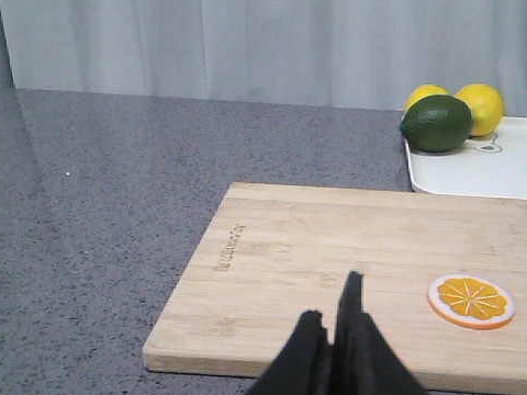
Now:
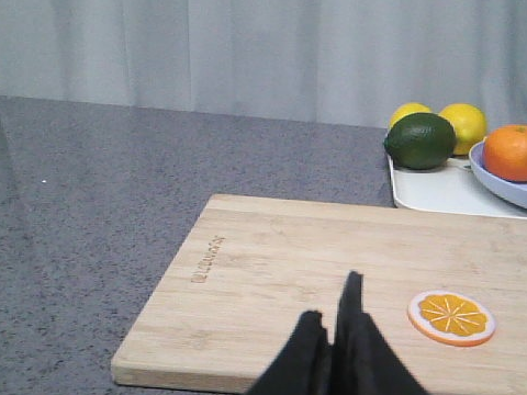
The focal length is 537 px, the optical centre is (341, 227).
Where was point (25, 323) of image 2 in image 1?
[58, 313]
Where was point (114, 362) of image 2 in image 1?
[145, 350]
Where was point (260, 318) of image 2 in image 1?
[283, 305]
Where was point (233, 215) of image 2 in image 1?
[253, 203]
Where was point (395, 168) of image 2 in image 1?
[412, 151]
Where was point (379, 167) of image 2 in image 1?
[395, 150]
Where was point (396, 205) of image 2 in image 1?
[414, 189]
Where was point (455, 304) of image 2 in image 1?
[474, 288]
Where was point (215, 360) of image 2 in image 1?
[241, 346]
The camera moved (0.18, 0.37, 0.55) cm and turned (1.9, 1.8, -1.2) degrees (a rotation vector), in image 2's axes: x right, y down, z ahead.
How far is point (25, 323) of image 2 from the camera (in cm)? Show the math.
Same point in image 1: (58, 313)
Lens distortion: small
Without the rotation = (58, 313) rotated by (-1.9, -1.8, 1.2) degrees = (32, 327)
Shift in x = 32 - 25 = 7 px, too small to triangulate
Estimated depth ≈ 35.6 cm
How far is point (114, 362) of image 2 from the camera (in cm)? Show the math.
Same point in image 1: (145, 350)
Lens distortion: small
Without the rotation = (145, 350) rotated by (-1.9, -1.8, 1.2) degrees = (121, 366)
Shift in x = 121 - 114 = 7 px, too small to triangulate
Estimated depth ≈ 30.8 cm
